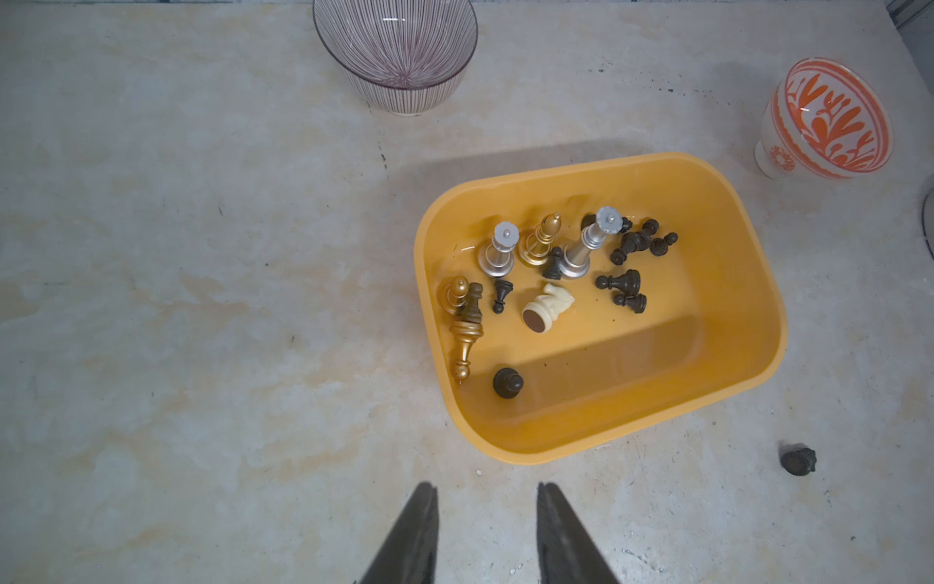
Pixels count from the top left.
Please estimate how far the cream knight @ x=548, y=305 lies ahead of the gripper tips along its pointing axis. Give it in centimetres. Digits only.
15.8

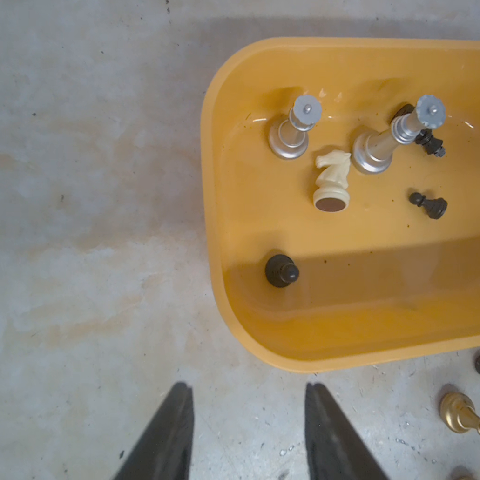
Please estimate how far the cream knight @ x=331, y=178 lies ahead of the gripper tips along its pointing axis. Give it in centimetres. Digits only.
14.0

